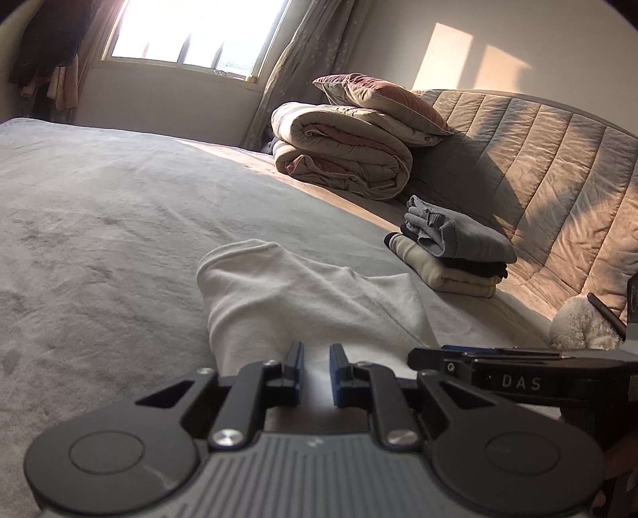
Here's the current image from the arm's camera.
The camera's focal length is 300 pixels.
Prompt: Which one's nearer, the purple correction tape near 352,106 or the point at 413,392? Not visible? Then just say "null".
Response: null

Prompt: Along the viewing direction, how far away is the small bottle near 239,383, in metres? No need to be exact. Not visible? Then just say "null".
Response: null

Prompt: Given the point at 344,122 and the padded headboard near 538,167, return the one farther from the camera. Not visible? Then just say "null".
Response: the point at 344,122

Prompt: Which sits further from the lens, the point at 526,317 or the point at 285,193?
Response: the point at 285,193

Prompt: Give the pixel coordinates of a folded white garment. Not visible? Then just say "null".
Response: 311,295

